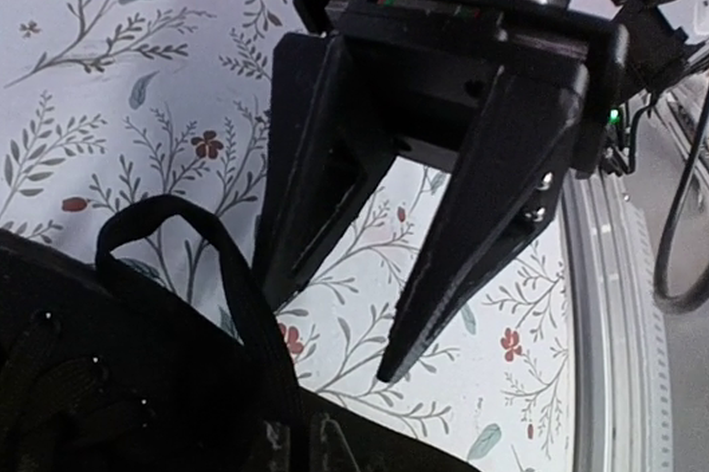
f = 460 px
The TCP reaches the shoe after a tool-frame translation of 55 millimeters to the left, 10 millimeters up and 2 millimeters back.
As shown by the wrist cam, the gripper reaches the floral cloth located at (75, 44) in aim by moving up.
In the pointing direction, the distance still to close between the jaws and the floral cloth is 133 millimeters.
